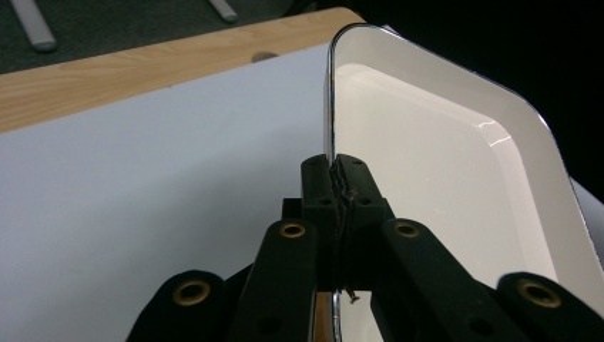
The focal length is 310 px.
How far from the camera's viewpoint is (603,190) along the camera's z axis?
0.537 metres

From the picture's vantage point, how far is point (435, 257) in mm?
62

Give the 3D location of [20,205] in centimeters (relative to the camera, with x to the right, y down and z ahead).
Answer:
(-21.6, 2.6, 23.5)

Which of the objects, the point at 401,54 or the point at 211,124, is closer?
the point at 401,54

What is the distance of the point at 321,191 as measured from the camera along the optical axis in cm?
8.6

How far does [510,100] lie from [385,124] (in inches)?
3.95

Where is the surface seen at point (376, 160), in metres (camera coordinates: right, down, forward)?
(0.040, -0.006, 0.165)

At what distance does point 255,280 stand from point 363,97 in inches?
5.65

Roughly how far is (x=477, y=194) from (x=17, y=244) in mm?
313

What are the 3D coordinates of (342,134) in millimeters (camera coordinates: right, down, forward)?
(21, -20, 164)

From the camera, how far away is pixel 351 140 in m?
0.165

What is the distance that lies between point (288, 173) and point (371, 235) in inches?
9.52

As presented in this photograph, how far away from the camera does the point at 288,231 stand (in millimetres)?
71

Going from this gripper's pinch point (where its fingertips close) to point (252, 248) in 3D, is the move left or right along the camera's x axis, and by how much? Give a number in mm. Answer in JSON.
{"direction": "left", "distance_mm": 52}

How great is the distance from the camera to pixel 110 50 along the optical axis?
116.5cm

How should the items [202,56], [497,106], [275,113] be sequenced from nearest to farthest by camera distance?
1. [497,106]
2. [275,113]
3. [202,56]

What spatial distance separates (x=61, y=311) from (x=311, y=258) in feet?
0.756

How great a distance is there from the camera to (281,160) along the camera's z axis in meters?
0.324

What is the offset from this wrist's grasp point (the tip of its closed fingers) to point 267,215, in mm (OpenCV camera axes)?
(-42, 33, 171)

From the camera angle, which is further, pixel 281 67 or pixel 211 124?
pixel 281 67

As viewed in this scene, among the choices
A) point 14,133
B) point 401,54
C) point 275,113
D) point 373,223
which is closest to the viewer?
point 373,223

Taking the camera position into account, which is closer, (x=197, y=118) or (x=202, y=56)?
(x=197, y=118)

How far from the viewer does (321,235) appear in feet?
0.264

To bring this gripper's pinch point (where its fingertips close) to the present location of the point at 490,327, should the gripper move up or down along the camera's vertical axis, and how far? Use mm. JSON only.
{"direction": "down", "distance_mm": 16}

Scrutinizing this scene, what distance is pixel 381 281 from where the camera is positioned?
0.235 feet

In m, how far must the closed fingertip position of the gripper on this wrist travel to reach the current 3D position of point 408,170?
0.074

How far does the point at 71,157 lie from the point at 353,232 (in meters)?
0.285
